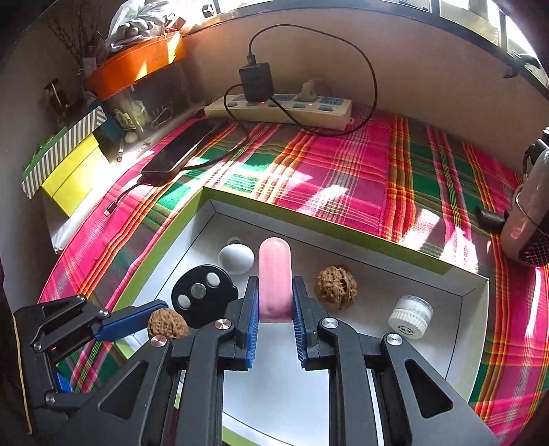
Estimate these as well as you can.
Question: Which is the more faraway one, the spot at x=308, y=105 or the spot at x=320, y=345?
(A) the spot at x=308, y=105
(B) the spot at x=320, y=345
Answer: (A)

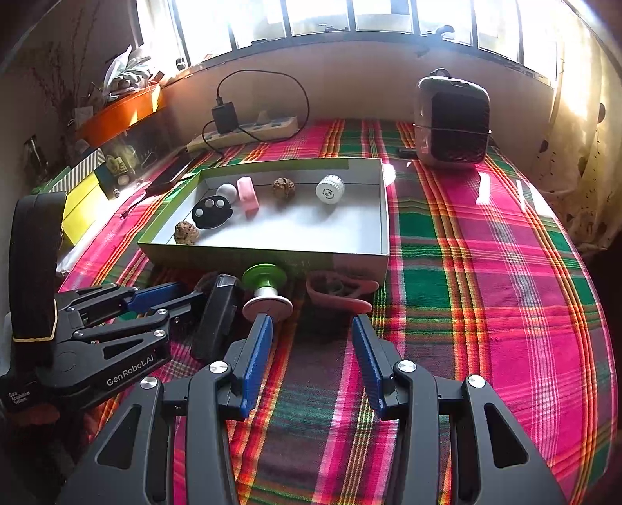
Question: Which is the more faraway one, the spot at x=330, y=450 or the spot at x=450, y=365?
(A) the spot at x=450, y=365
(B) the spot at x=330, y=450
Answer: (A)

